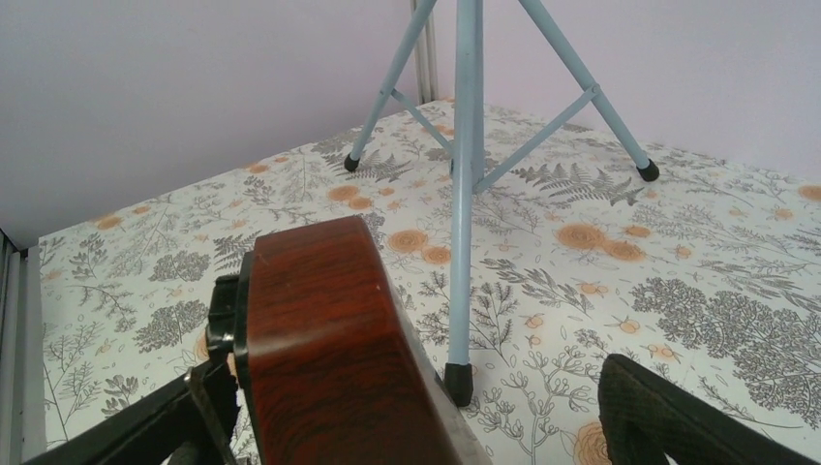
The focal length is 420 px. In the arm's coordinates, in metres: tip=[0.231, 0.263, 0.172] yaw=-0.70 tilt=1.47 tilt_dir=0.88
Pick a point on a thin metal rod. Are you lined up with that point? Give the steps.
Thin metal rod: at (589, 96)
Going straight down, the gripper lands: below the picture
Offset right in the picture ≈ 0.158 m
Offset up in the picture ≈ 0.353 m
Picture right, in the arm's axes = (cos(yaw), sin(yaw)) = (cos(-0.70), sin(-0.70)) = (0.765, -0.644)
Picture up, in the arm's axes = (-sin(yaw), cos(yaw)) = (0.644, 0.765)
Move = offset right × picture right + offset up × picture up = 0.158 × (0.765, -0.644) + 0.353 × (0.644, 0.765) = (0.348, 0.168) m
Goal = tip + move = (0.231, 0.263) + (0.348, 0.168) = (0.579, 0.431) m
Distance to move = √(0.348² + 0.168²) = 0.386 m
Lined up (within 0.02 m)? 0.386 ≥ 0.02, so no
